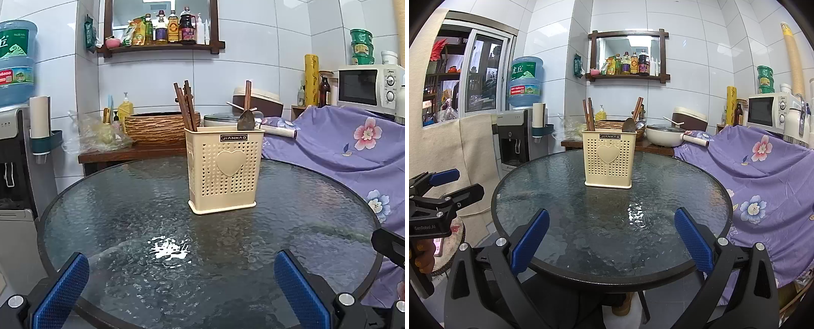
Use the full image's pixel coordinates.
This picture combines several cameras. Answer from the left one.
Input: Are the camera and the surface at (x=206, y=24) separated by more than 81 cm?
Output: yes
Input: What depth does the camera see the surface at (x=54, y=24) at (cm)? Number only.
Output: 79.8
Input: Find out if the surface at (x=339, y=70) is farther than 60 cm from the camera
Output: yes
